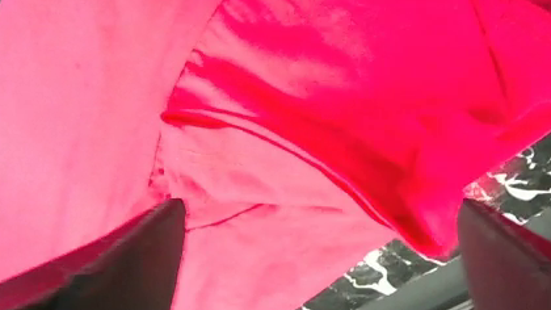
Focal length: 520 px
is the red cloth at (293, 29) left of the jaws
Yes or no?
Yes

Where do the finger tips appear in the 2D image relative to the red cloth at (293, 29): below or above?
Below

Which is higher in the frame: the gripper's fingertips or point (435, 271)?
The gripper's fingertips

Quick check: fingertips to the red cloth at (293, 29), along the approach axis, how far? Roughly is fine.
Roughly 10 centimetres

